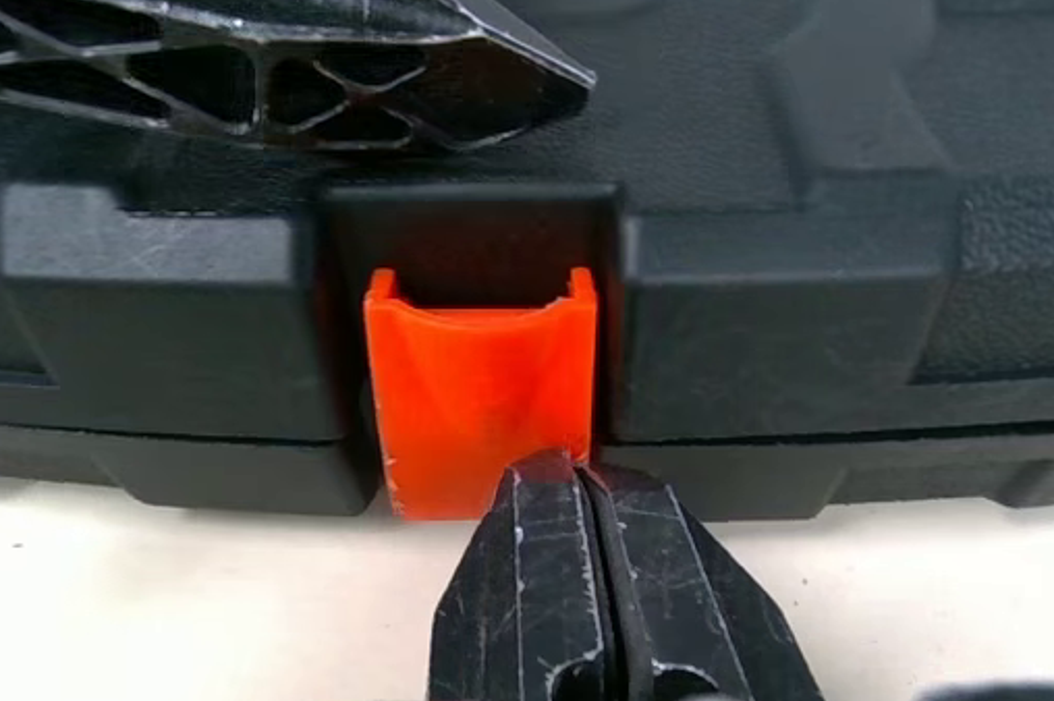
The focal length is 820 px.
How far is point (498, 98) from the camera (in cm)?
9.5
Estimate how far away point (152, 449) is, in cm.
11.7
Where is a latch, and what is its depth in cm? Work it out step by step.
Pixel: (482, 382)
Endpoints: (372, 394), (594, 394)
Apparent span = 594 - 372 = 222 px
Actual span: about 2.8 cm
Depth = focal length * actual span / apparent span = 820 * 2.8 / 222 = 10.3 cm
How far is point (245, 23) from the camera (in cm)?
7.8
